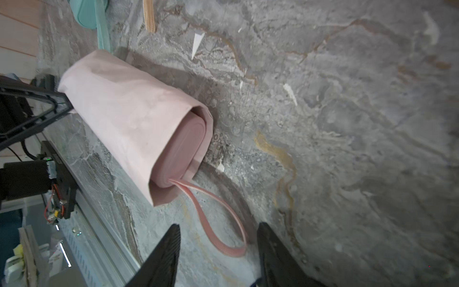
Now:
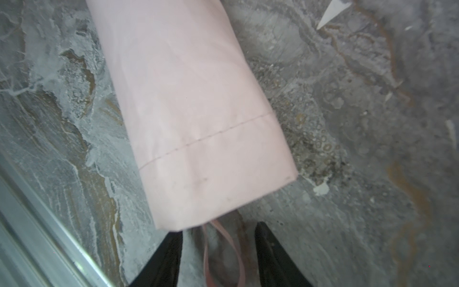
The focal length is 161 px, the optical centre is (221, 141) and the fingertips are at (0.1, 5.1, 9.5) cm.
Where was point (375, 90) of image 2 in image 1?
[232, 84]
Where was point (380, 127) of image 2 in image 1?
[242, 110]
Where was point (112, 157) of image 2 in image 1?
[123, 181]
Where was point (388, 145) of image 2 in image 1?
[250, 120]
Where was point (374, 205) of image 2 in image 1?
[254, 171]
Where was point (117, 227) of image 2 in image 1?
[132, 224]
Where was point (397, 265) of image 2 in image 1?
[283, 217]
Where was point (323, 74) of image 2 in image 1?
[201, 87]
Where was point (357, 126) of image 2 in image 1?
[228, 115]
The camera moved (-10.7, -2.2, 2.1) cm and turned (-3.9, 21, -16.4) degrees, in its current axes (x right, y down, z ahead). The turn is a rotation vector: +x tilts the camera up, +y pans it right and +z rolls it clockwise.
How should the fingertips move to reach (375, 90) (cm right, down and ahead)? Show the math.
Same point in image 1: (232, 84)
Lens distortion: small
With the camera's turn undone = (232, 84) rotated by (3.9, -21, 16.4) degrees = (190, 67)
Disparity in x = 190 - 375 = -185 px
Pixels from centre = 190 - 221 = -31 px
Depth = (focal length * move right - pixels from centre * move ahead) / disparity = (161 * (-10.7) - (-31) * 2.1) / (-185) = (-1722.7 - (-65.1)) / (-185) = -1657.6 / (-185) = 9.0 cm
Right of the camera ≈ 8.7 cm
Down from the camera ≈ -2.6 cm
Offset = (right, down, depth) - fingertips = (8.7, -2.6, 9.0) - (0.1, 5.1, 9.5) = (8.6, -7.7, -0.5) cm
If I closed now, would that point be between the fingertips? no
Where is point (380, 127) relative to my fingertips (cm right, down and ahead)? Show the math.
Same point in image 1: (242, 110)
Lens distortion: small
With the camera's turn undone = (242, 110) rotated by (3.9, -21, 16.4) degrees = (193, 97)
Disparity in x = 193 - 380 = -187 px
Pixels from centre = 193 - 221 = -28 px
Depth = (focal length * move right - pixels from centre * move ahead) / disparity = (161 * (-10.7) - (-28) * 2.1) / (-187) = (-1722.7 - (-58.8)) / (-187) = -1663.9 / (-187) = 8.9 cm
Right of the camera = (x - centre x) * depth / focal length = (380 - 221) * 8.9 / 161 = 8.8 cm
Down from the camera = (y - centre y) * depth / focal length = (127 - 141) * 8.9 / 161 = -0.8 cm
Offset = (right, down, depth) - fingertips = (8.8, -0.8, 8.9) - (0.1, 5.1, 9.5) = (8.7, -5.9, -0.6) cm
If I closed now, would that point be between the fingertips? no
